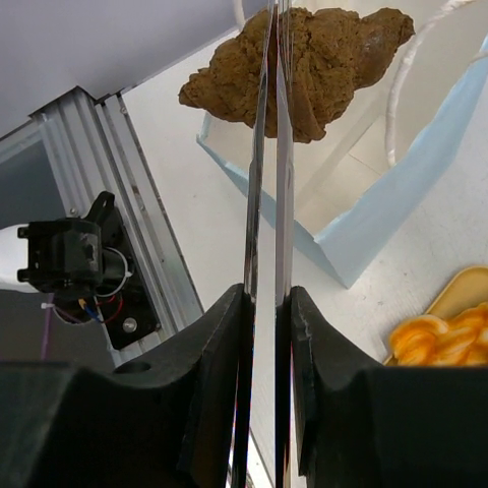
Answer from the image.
The camera's distance to the croissant at [344, 51] comes out to 175 mm.
The croissant at [344, 51] is positioned to the gripper's right.
